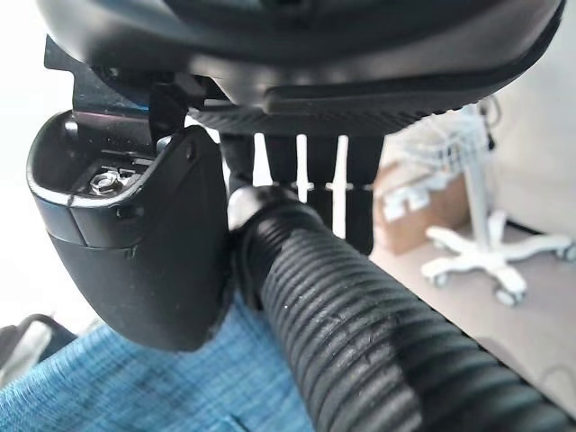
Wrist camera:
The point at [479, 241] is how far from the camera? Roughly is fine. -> 103 cm.
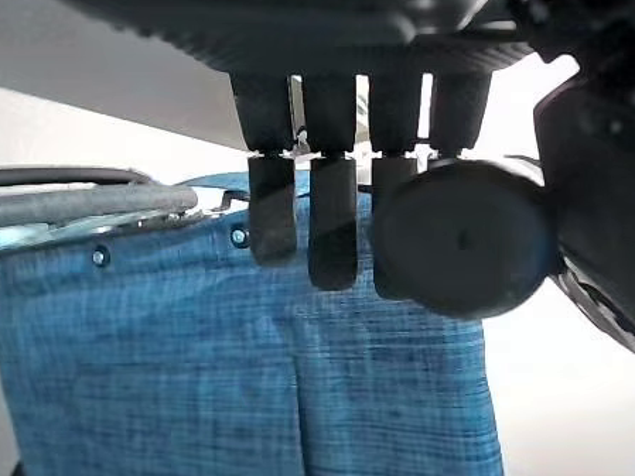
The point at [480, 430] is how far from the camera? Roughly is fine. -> 19 cm.
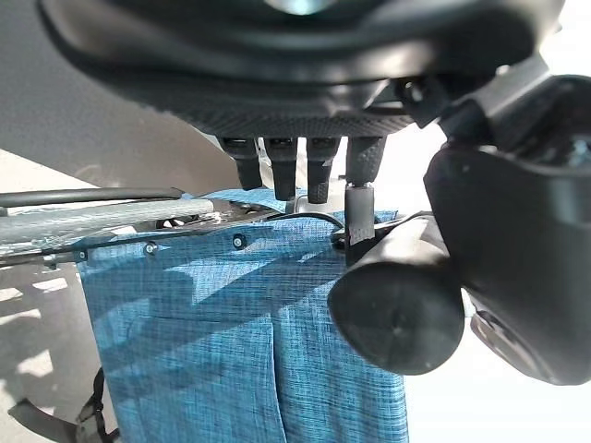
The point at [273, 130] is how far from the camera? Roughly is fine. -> 8 cm.
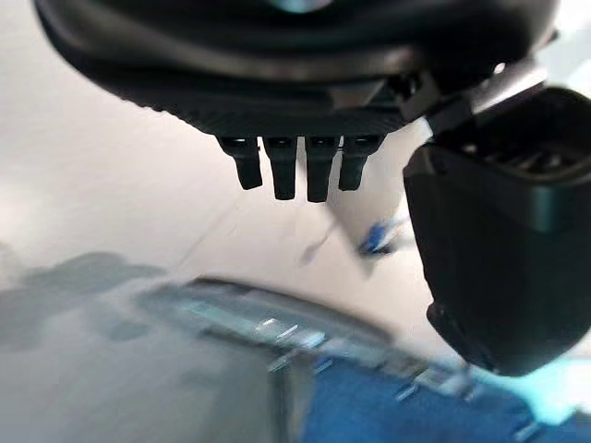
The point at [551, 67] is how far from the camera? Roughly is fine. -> 43 cm.
